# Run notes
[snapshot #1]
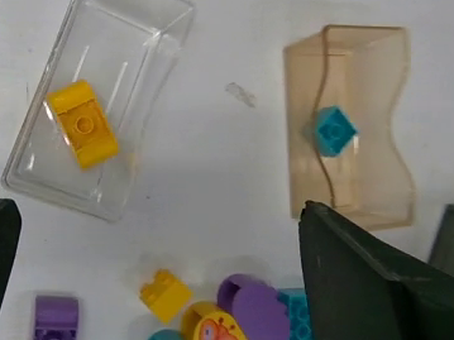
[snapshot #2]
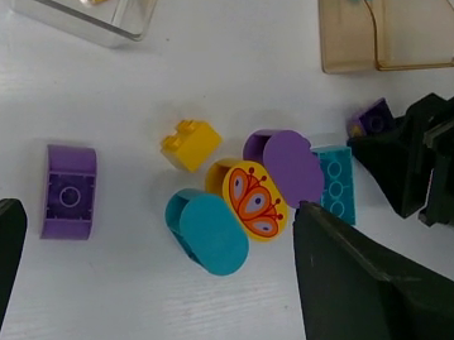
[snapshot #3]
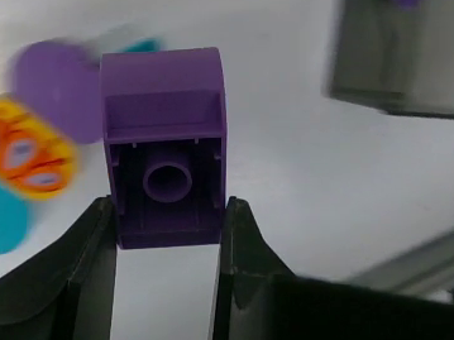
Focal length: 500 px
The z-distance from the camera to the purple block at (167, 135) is 123 millimetres.
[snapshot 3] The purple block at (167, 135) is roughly 31 millimetres across.
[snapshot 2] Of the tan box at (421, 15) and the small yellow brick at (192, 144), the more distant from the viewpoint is the tan box.
